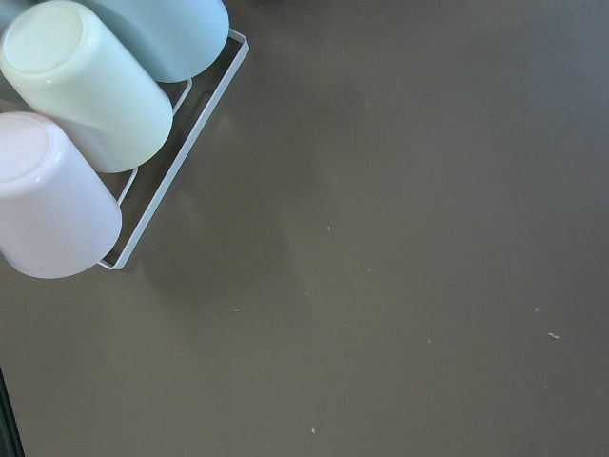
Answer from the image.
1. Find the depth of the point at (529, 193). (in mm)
367 mm
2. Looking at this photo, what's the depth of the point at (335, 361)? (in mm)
362 mm
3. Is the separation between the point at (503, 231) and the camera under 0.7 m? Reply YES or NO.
YES
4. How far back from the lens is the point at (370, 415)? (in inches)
14.1 in
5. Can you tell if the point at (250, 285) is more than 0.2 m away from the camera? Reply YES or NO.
YES
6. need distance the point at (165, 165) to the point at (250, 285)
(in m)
0.128 m
